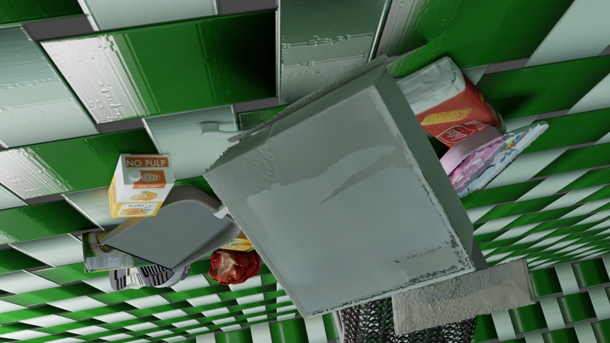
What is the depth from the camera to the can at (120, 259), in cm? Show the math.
Edge pixels: (84, 271), (153, 264)
Actual size across the view ≈ 11.4 cm
Size in the image = √((153 - 84)² + (271 - 264)²) = 69 px
Focal length ≈ 530 px
Distance from the camera = focal length × actual size / size in the image = 530 × 11.4 / 69 = 87.6 cm
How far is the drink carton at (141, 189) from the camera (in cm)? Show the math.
Edge pixels: (110, 185), (173, 185)
Actual size across the view ≈ 8.1 cm
Size in the image = 173 - 110 = 63 px
Distance from the camera = focal length × actual size / size in the image = 530 × 8.1 / 63 = 68.1 cm
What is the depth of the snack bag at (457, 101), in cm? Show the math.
Edge pixels: (398, 82), (504, 130)
Actual size across the view ≈ 14.4 cm
Size in the image = √((504 - 398)² + (130 - 82)²) = 116 px
Distance from the camera = focal length × actual size / size in the image = 530 × 14.4 / 116 = 65.8 cm
